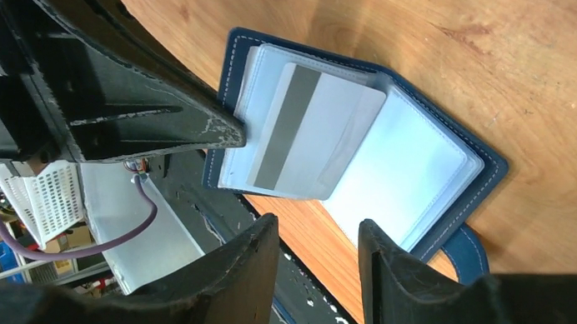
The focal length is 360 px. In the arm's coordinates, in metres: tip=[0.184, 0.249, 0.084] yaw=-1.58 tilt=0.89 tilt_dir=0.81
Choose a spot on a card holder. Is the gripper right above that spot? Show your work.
Card holder: pixel (245, 39)
Where the gripper would land: (399, 185)
Gap right in the image: about -0.048 m
Gap up in the image: about 0.074 m
Image right, in the arm's axes = (cos(yaw), sin(yaw)) = (cos(-1.58), sin(-1.58)) = (-0.009, -1.000)
Image up, in the arm's axes = (-sin(yaw), cos(yaw)) = (1.000, -0.009)
Move = gap right * image right + gap up * image up = -0.048 * (-0.009, -1.000) + 0.074 * (1.000, -0.009) = (0.074, 0.047) m
Target = tip + move = (0.184, 0.249) + (0.074, 0.047) = (0.258, 0.296) m
Distance to move = sqrt(0.074^2 + 0.047^2) = 0.088 m
Lined up (within 0.02 m)? 0.088 >= 0.02, so no
